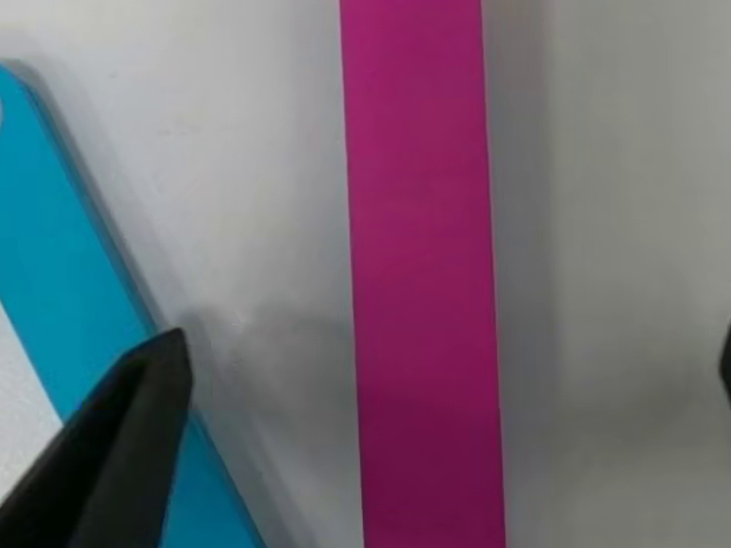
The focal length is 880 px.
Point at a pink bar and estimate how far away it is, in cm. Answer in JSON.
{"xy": [410, 3], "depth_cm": 12.1}
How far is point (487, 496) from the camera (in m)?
0.120
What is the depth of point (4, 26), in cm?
13.7
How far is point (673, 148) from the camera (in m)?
0.130
